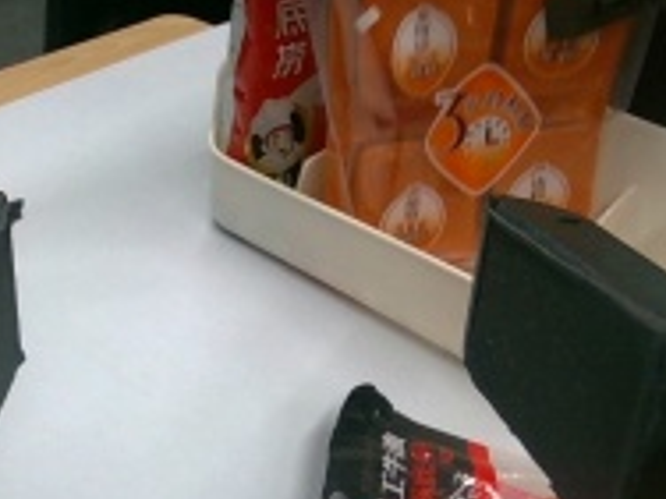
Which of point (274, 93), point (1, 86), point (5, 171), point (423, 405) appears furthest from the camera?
point (1, 86)

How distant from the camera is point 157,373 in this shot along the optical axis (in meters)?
0.33

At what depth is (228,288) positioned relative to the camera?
1.279 ft

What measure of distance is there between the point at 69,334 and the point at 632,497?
29.4 centimetres

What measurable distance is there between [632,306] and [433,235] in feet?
1.02

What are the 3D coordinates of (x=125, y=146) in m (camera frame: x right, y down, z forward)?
(-0.133, -0.066, 0.483)

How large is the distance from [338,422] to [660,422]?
23.0 centimetres

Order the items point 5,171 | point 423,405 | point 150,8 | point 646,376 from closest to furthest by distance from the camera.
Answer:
point 646,376
point 423,405
point 5,171
point 150,8

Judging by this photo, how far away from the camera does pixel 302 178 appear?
386 millimetres

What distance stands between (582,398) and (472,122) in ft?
0.97

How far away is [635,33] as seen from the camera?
39.6 centimetres

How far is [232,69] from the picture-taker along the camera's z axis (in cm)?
38.1

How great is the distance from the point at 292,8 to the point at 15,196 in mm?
184

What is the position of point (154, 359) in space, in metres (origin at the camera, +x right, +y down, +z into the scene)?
(-0.081, 0.049, 0.337)

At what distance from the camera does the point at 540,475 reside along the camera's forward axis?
31.6 cm

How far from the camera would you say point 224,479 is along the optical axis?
11.56 inches

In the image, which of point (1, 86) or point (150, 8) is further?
point (150, 8)

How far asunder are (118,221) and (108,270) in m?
0.05

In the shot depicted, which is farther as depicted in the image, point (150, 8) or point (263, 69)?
point (150, 8)

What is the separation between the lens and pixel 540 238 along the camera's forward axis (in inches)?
3.88

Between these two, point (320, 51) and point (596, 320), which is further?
point (320, 51)

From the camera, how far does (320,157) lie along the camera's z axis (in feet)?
1.28

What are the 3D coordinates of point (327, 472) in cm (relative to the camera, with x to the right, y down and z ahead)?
(-0.3, 8.3, 28.7)
